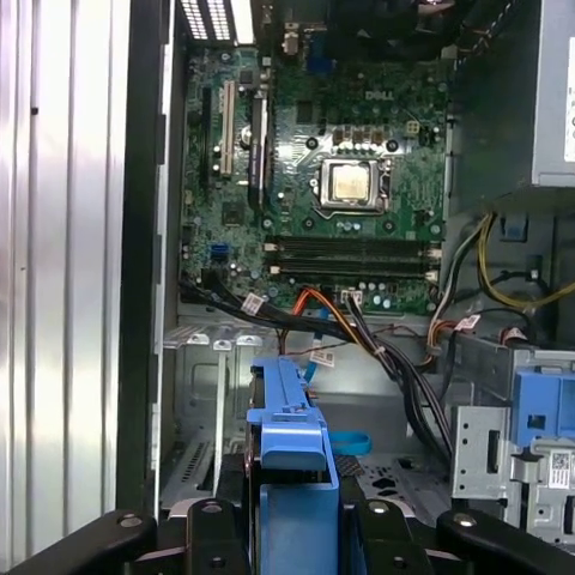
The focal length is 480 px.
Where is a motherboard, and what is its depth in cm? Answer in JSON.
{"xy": [315, 155], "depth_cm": 44.9}
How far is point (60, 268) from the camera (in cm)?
48.2
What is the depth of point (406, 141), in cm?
44.5
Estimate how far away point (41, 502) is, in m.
0.487
